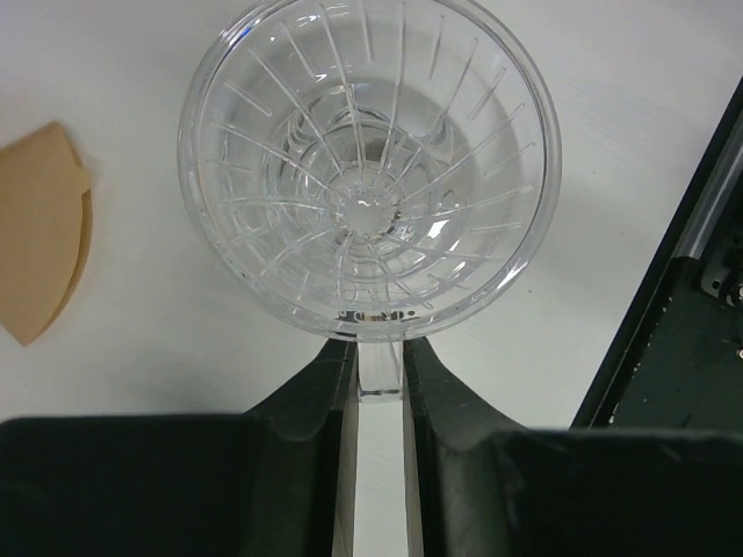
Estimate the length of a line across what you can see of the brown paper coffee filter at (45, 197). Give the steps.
Physical size: about 13.9 cm
Edges: (45, 127), (45, 327)
Apparent size = 327 - 127 = 200 px
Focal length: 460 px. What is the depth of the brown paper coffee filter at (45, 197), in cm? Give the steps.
Distance = focal length * physical size / apparent size = 460 * 13.9 / 200 = 32.0 cm
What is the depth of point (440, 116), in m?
0.148
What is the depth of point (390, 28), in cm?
13.6
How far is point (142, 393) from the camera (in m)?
0.328
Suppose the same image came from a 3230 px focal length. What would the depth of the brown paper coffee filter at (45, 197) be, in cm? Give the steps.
Distance = focal length * physical size / apparent size = 3230 * 13.9 / 200 = 224.5 cm
